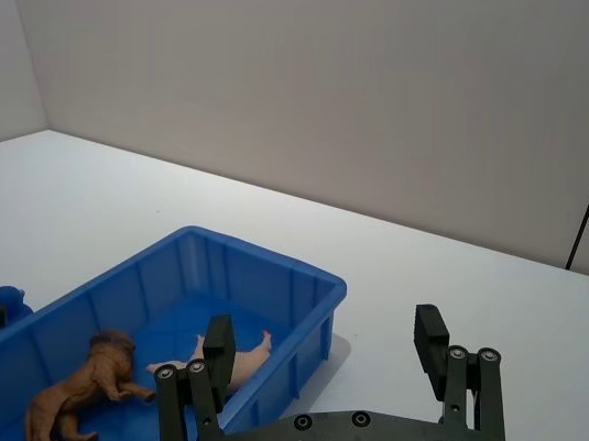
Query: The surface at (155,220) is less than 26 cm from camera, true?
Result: Nope
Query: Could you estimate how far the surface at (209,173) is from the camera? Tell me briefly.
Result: From where the picture was taken, the surface at (209,173) is about 71.7 cm away.
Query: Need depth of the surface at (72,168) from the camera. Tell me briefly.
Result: Looking through the camera, the surface at (72,168) is about 71.9 cm away.
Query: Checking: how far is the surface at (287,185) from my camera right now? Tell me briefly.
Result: Measured from the camera, the surface at (287,185) is 65.1 cm away.
